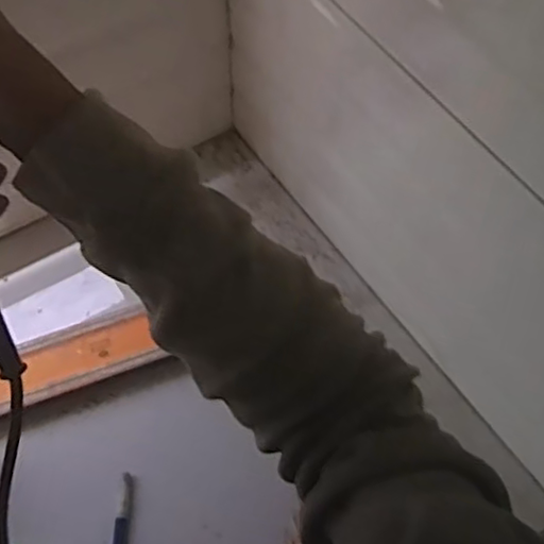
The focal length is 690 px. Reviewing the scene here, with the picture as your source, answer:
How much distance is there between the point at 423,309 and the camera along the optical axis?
24.68 inches

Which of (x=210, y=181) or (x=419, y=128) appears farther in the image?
(x=210, y=181)

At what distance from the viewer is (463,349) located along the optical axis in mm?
610

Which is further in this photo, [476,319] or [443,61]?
[476,319]

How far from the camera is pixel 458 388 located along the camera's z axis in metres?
0.646

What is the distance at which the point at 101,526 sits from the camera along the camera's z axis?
23.85 inches

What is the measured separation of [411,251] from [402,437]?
29.3 centimetres

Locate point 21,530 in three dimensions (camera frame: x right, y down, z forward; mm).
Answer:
(-219, 225, 598)

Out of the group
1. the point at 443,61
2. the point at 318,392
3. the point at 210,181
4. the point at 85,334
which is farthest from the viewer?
the point at 210,181

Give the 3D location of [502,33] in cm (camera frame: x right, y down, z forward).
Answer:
(11.5, -12.0, 35.2)

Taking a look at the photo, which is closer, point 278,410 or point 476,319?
point 278,410

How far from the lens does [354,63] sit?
0.470 meters

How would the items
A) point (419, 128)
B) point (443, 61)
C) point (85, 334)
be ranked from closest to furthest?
point (443, 61)
point (419, 128)
point (85, 334)

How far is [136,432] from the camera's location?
2.062 ft

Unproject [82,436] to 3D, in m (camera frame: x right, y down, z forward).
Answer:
(-0.173, 0.149, 0.624)

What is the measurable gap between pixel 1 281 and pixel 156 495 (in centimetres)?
26.8

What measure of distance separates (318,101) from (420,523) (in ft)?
1.209

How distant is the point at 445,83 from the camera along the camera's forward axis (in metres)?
0.411

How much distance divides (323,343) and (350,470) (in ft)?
0.181

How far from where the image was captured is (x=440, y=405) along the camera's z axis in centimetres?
66.8

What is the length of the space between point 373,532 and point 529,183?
8.97 inches

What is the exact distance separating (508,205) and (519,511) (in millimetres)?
336

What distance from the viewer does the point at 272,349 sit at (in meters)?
0.316
